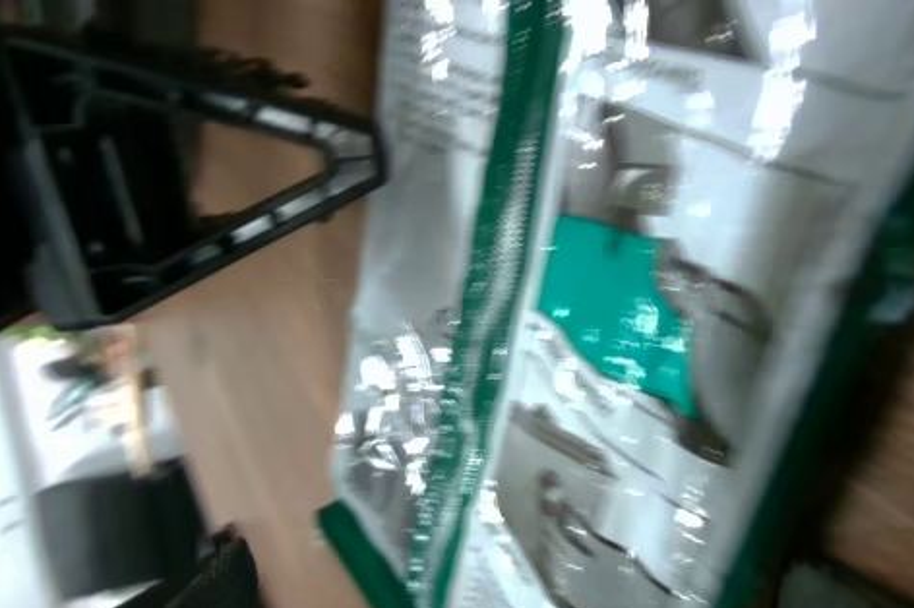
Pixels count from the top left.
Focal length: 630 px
Can you tell me how I should move the hand, sideways, vertically and forward or back, to get to the package (millimetres)? Format: JSON Positive means right and up and forward. -> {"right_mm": 20, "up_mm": 59, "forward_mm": 21}
